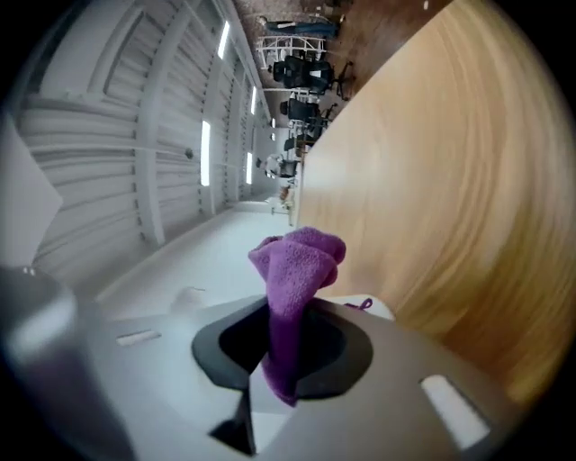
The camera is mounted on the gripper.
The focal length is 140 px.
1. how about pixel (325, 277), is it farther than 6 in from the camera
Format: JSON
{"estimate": false}
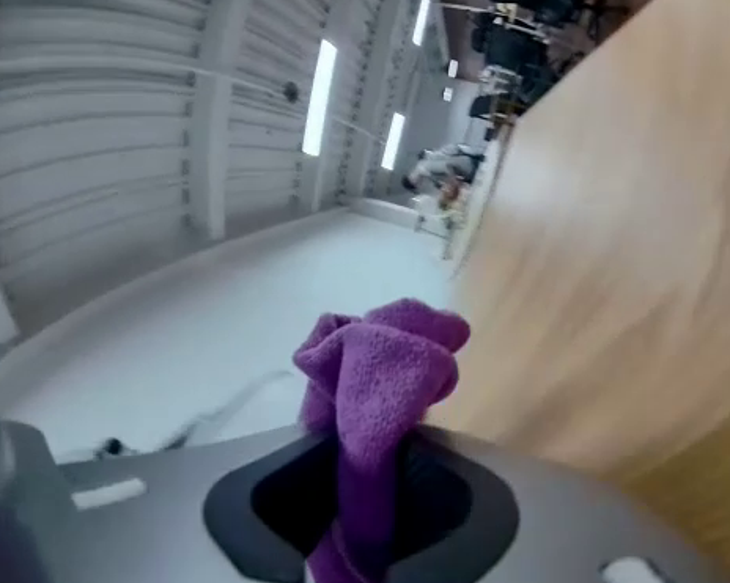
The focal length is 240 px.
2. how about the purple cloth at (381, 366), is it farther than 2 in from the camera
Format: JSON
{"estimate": true}
